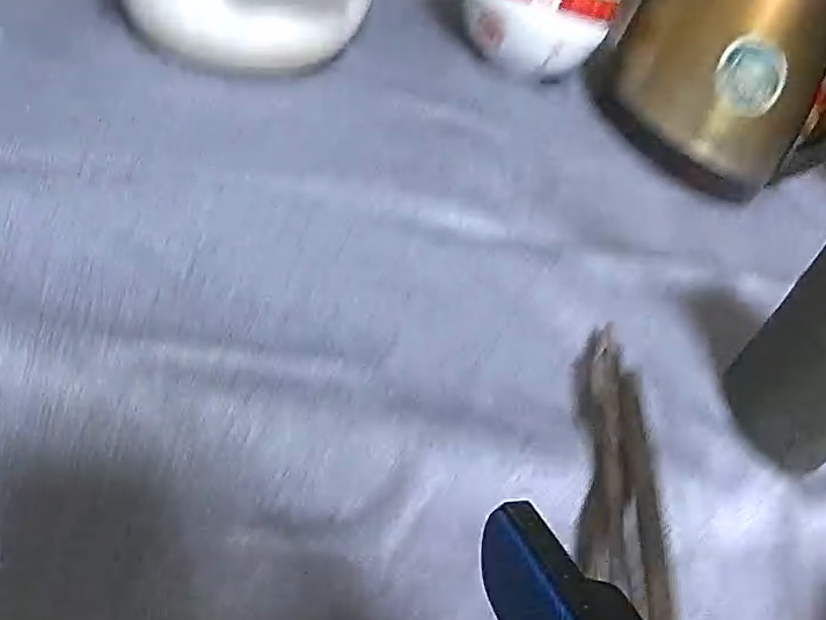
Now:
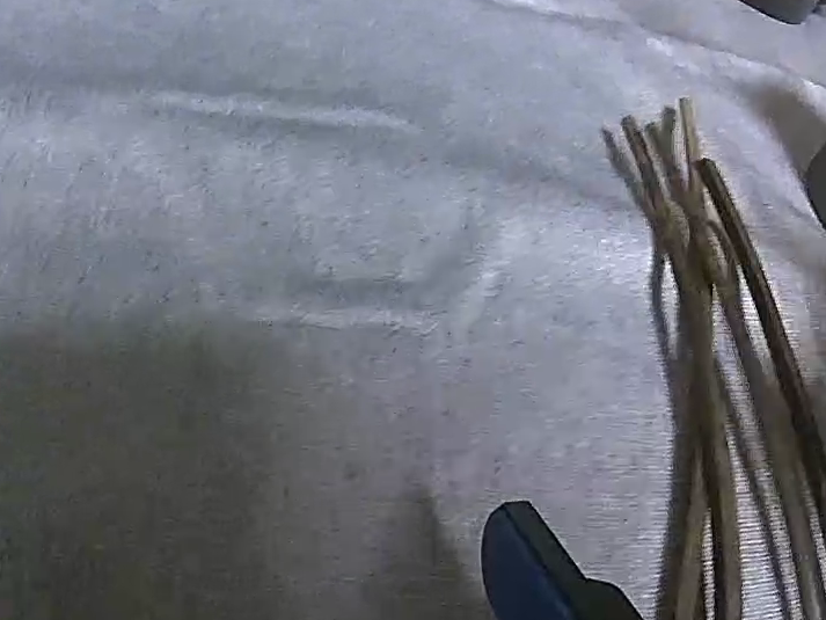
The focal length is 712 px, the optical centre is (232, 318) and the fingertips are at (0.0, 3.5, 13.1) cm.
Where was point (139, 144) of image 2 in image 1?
[140, 391]
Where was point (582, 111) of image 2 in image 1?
[513, 346]
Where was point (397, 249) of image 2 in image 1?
[341, 488]
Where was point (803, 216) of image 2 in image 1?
[714, 421]
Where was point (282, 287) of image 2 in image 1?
[247, 519]
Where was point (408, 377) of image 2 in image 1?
[341, 597]
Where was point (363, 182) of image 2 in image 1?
[318, 429]
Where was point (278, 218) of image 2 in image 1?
[248, 461]
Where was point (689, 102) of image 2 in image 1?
[614, 326]
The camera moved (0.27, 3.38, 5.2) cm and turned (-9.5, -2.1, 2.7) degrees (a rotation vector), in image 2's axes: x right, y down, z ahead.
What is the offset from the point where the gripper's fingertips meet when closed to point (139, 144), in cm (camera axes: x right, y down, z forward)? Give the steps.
Same point in image 1: (140, 391)
Lens distortion: small
With the camera's turn undone = (140, 391) rotated by (9.5, 2.1, -2.7) degrees = (167, 276)
Parallax in y = 276 - 144 = 132 px
Pixels from centre = 276 - 318 = -42 px
Depth = (focal length * move down - pixels from centre * move ahead) / parallax = (712 * 3.38 - (-42) * 5.2) / 132 = (2406.56 - (-218.4)) / 132 = 2624.96 / 132 = 19.9 cm
Right of the camera: about -2.7 cm
Down from the camera: about -5.0 cm
Offset = (right, down, depth) - fingertips = (-2.7, -5.0, 19.9) - (0.0, 3.5, 13.1) = (-2.7, -8.5, 6.8) cm
Is that point where the fingertips would close? no
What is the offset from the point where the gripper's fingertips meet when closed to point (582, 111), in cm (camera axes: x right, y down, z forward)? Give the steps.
Same point in image 1: (513, 346)
Lens distortion: too large to triangulate
Depth: about 23.0 cm
Right of the camera: about 12.8 cm
Down from the camera: about -7.6 cm
Offset = (right, down, depth) - fingertips = (12.8, -7.6, 23.0) - (0.0, 3.5, 13.1) = (12.8, -11.1, 9.9) cm
Is that point where the fingertips would close? no
